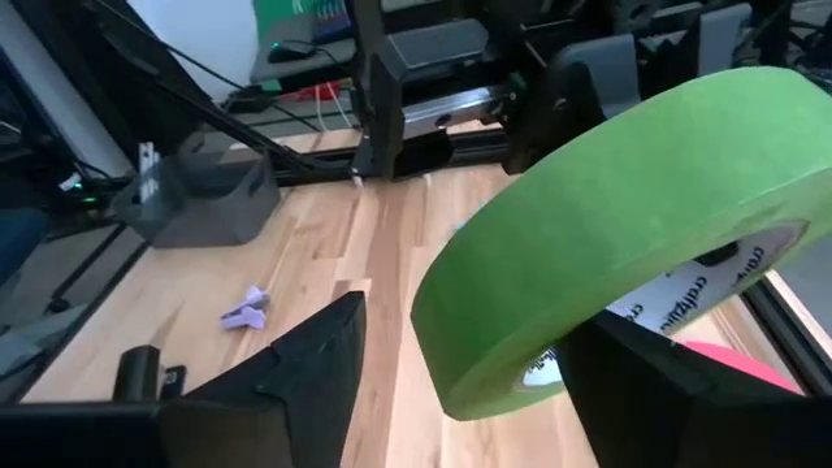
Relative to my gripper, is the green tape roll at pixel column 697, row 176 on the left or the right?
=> right
